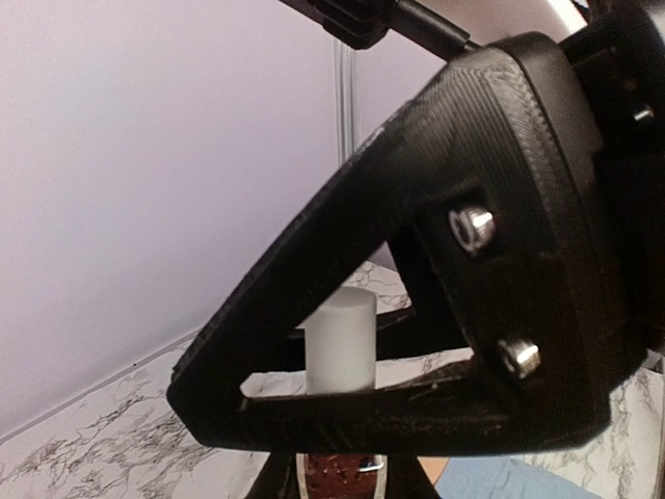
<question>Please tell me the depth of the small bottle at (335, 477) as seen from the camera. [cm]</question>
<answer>7 cm</answer>
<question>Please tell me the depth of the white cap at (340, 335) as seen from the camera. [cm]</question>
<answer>7 cm</answer>
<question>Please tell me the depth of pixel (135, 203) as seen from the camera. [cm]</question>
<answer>46 cm</answer>
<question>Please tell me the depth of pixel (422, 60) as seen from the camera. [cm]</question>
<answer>56 cm</answer>
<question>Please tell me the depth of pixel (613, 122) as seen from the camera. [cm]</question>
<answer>3 cm</answer>
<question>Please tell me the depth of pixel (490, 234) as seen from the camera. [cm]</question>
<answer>4 cm</answer>
